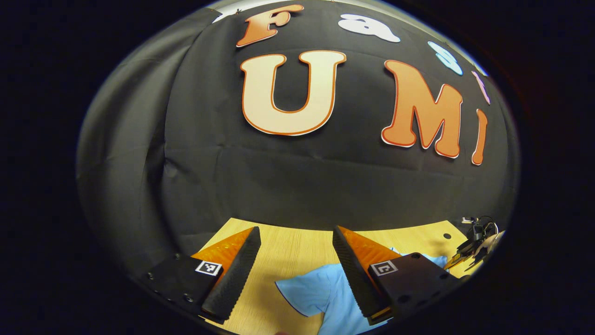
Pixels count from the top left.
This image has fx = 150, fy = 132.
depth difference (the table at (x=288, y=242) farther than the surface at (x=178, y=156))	11 cm
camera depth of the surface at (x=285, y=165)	48 cm
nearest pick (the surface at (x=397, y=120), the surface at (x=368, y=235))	the surface at (x=397, y=120)
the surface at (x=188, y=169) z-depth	43 cm
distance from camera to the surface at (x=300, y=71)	36 cm
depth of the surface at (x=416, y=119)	32 cm
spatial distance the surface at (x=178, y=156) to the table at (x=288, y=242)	53 cm
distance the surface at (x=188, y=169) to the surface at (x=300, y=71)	53 cm
